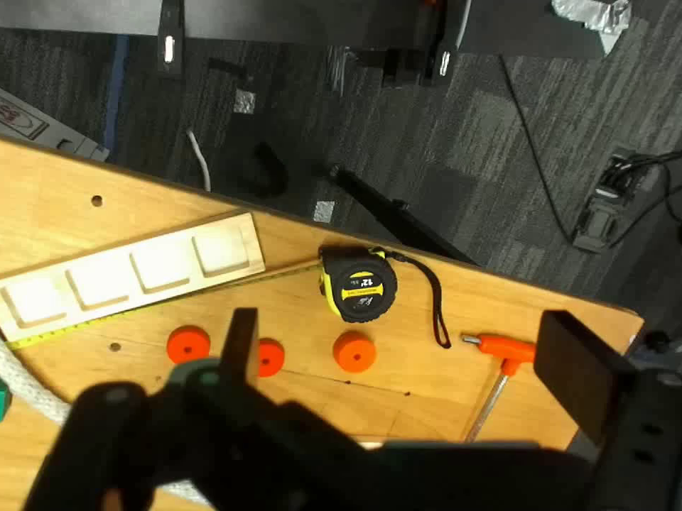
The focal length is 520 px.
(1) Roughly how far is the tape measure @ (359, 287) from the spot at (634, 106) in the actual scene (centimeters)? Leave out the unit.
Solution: 133
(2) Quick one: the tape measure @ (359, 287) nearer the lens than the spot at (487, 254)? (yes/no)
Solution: yes
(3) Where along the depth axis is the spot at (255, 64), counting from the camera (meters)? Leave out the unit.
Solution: 1.20
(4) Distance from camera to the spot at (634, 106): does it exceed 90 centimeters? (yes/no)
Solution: yes
